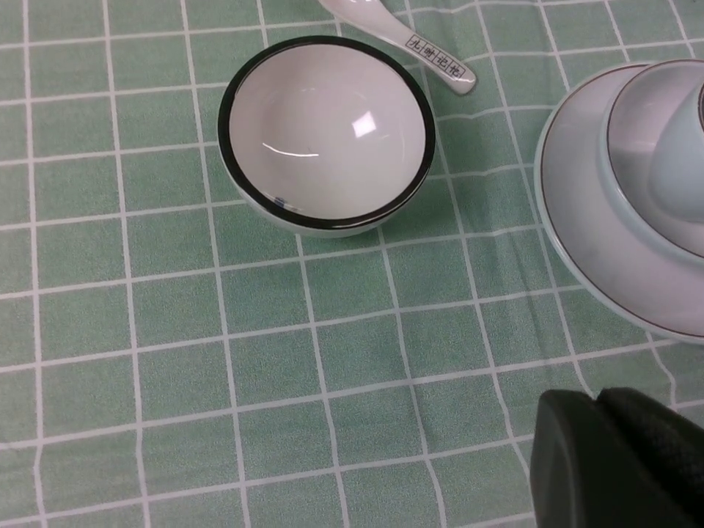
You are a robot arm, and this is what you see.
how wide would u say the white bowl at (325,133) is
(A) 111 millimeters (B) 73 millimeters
A
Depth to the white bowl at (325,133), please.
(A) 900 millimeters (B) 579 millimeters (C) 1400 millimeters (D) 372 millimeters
D
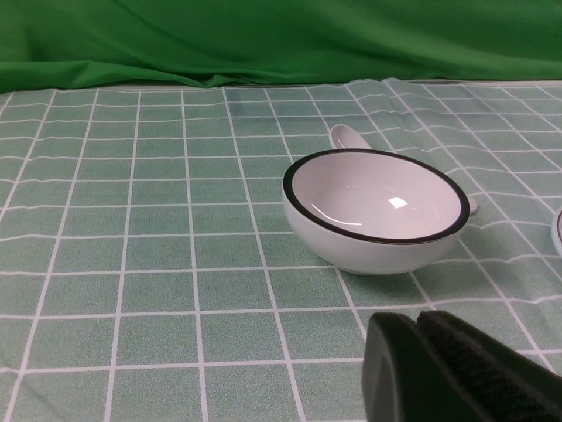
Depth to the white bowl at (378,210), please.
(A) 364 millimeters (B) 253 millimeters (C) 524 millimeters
A
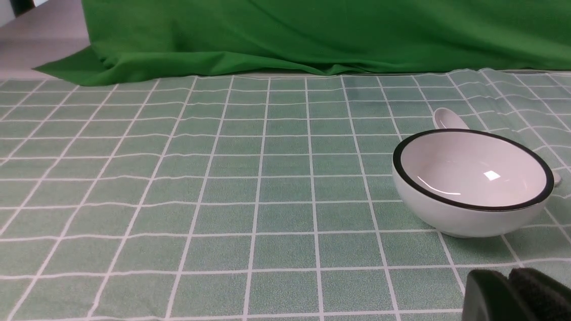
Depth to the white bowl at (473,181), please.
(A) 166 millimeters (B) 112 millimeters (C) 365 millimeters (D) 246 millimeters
C
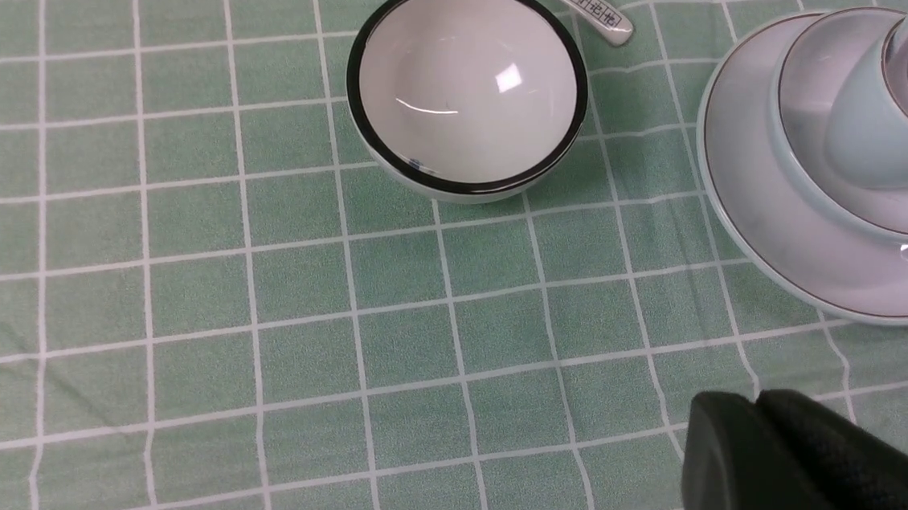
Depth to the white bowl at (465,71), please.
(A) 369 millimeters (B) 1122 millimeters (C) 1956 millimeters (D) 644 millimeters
A
